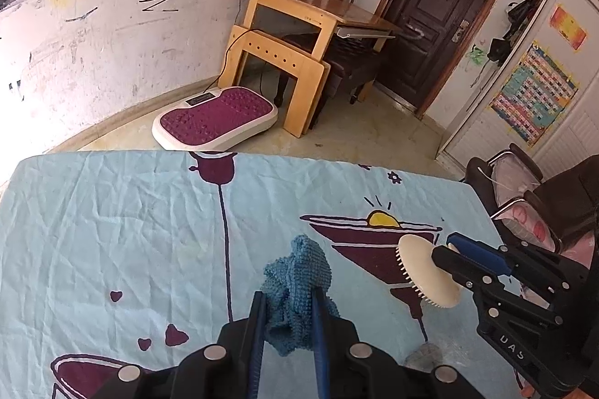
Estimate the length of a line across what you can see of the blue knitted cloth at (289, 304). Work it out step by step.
True size ≈ 5.7 cm
Edges: (277, 350), (308, 237)
Size in the image = √((308 - 277)² + (350 - 237)²) = 117 px
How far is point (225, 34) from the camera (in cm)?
133.8
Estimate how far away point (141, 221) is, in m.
0.184
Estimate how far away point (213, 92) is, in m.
1.388
